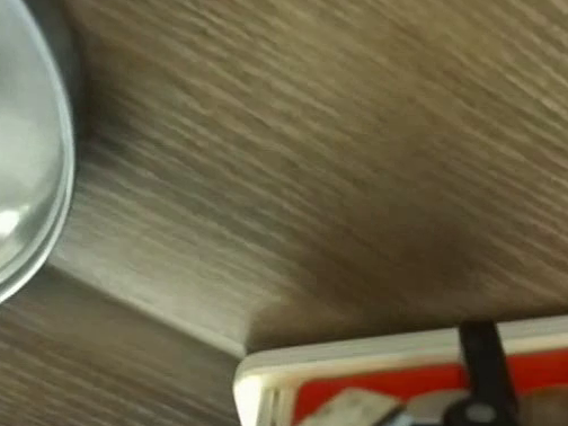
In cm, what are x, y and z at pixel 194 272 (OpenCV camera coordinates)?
(-2.2, 1.5, 21.9)

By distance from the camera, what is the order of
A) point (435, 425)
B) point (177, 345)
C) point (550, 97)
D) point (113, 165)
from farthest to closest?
point (177, 345)
point (113, 165)
point (550, 97)
point (435, 425)

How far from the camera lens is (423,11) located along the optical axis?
0.18 m

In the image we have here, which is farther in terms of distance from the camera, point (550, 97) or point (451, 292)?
point (451, 292)

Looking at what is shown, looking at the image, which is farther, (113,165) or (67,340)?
(67,340)

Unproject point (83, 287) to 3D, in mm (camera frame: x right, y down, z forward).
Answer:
(-51, 20, 225)

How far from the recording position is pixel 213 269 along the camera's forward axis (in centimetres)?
21.8

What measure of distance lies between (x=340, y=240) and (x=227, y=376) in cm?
5.3

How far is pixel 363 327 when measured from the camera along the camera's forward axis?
0.22 m

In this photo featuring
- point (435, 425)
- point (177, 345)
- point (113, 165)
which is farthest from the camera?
point (177, 345)

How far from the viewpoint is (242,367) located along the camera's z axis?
0.22 meters

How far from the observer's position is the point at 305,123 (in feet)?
0.65

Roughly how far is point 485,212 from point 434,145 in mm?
22

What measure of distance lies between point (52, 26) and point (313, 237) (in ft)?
0.24

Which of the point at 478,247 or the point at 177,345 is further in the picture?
the point at 177,345

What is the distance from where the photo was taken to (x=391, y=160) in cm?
19.9

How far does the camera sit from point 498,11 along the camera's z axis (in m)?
0.18

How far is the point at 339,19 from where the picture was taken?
18.7cm

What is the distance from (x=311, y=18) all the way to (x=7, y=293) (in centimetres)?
8.8

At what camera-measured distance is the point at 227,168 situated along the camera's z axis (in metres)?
0.21

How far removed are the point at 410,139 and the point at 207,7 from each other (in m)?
0.05

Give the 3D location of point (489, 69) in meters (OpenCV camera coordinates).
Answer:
(0.047, -0.033, 0.187)

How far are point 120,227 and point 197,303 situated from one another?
0.03 meters
